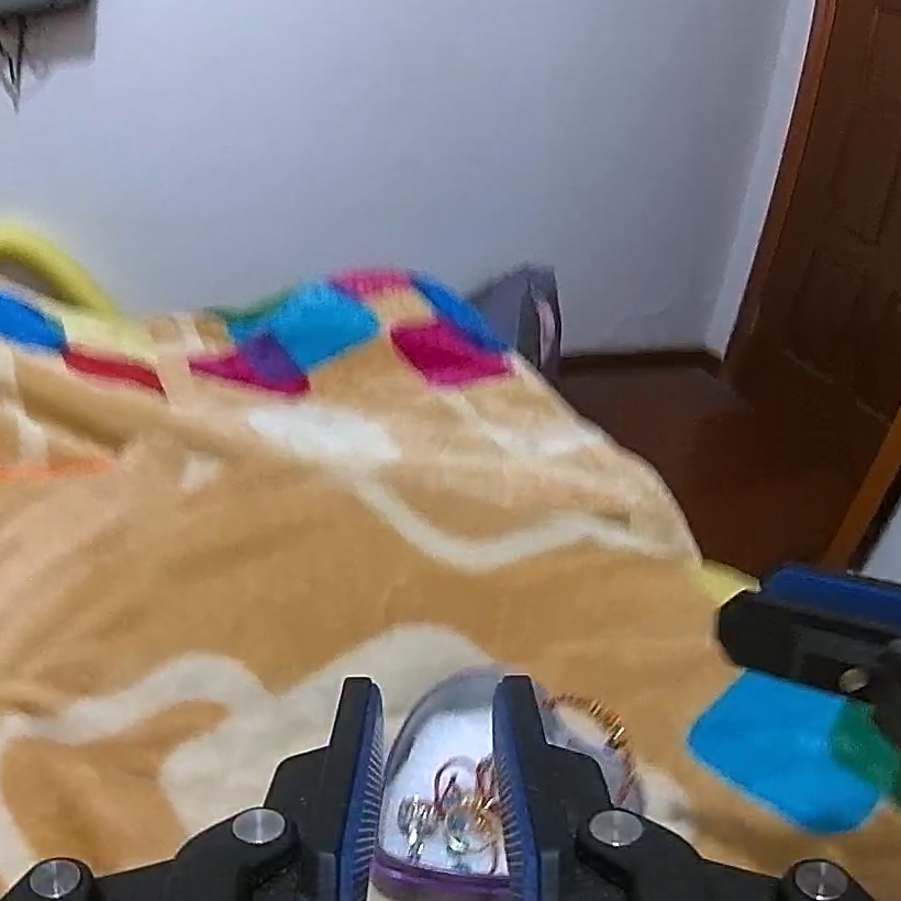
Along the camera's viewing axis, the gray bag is 1428 millimeters out.
